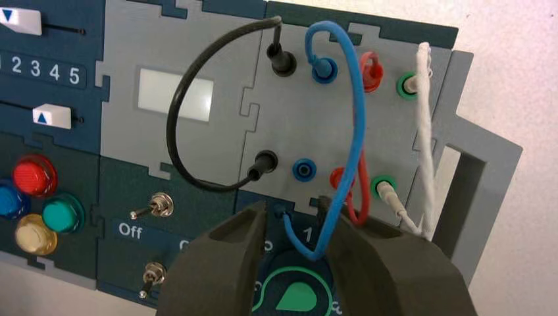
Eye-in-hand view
Depth order question: does the surface at (537,54) come after the green-marked knob at (297,292) going away from the camera? Return a boolean.
true
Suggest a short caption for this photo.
Gripper at a control task board
If I'm looking through this camera, how far away is the surface at (536,303)? Answer in a sentence.
I'd say 24 centimetres.
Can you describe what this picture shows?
A dark two-fingered gripper reaches over a grey and dark blue task board with coloured cables, sockets, toggle switches, sliders and round buttons.
Depth reading at the grey panel at (191,33)? Tell me briefly.
Somewhere near 16 centimetres.
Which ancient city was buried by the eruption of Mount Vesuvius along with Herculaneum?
Pompeii was buried along with Herculaneum in AD 79.
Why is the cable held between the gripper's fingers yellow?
The cable at the gripper's fingers is actually blue, not yellow.
